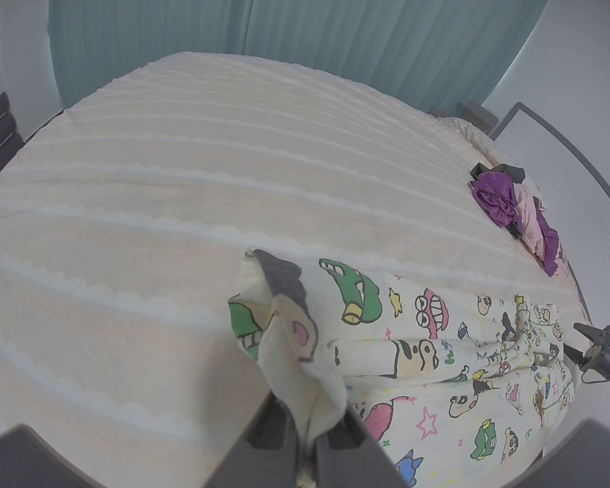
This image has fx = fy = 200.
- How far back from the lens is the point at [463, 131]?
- 36.8 inches
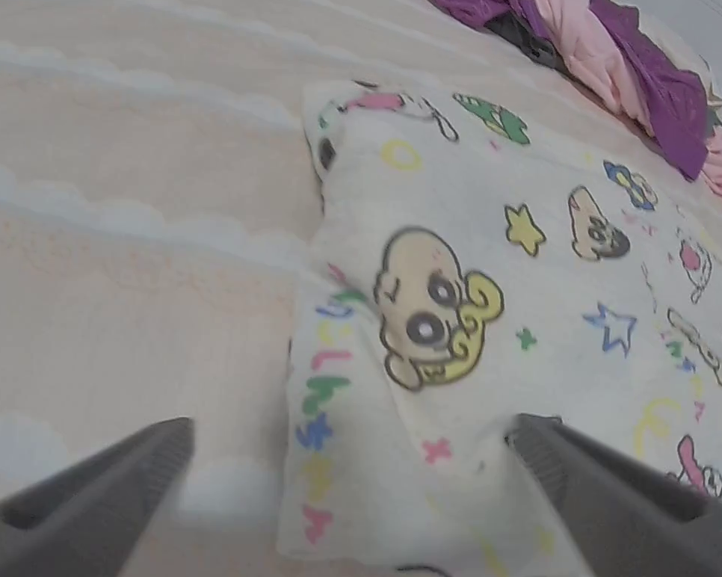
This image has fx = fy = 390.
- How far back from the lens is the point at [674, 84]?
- 14.0 inches
